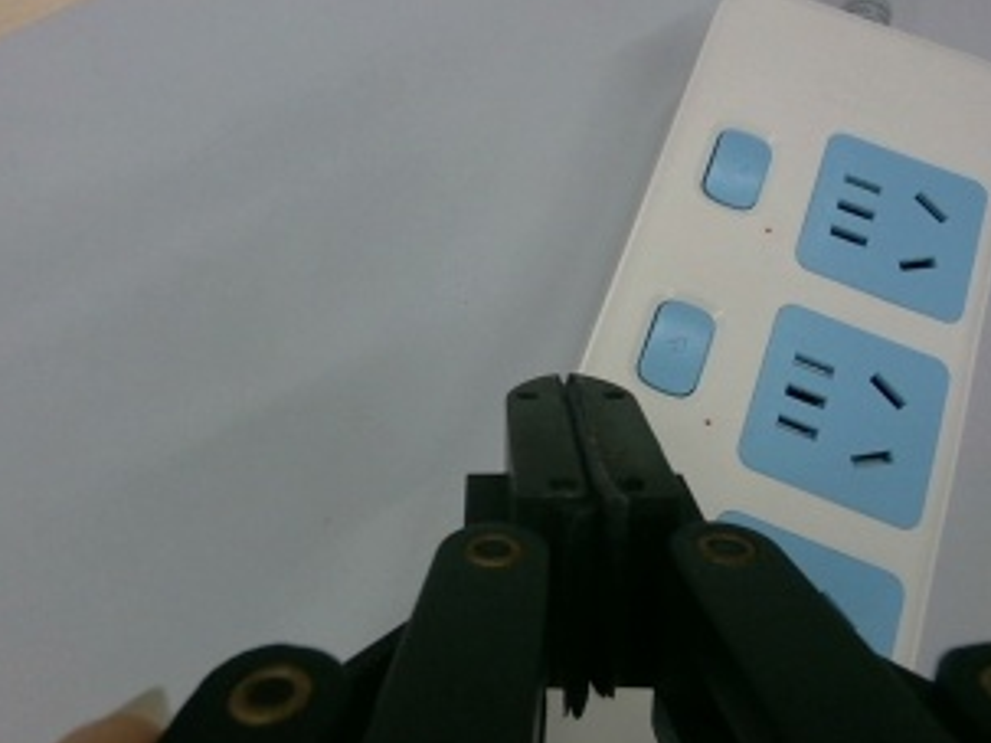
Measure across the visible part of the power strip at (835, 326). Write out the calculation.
Real span ≈ 6.9 cm
Opposite edges: (617, 280), (972, 355)
Span in pixels = sqrt((972 - 617)^2 + (355 - 280)^2) = 363 px
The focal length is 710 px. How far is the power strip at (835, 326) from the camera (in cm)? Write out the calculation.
Distance from the camera = focal length * real span / span in pixels = 710 * 6.9 / 363 = 13.5 cm
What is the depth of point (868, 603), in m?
0.12
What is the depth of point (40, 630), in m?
0.14
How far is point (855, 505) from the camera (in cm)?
12.6
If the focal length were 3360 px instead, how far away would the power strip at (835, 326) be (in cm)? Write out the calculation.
Distance from the camera = focal length * real span / span in pixels = 3360 * 6.9 / 363 = 63.9 cm
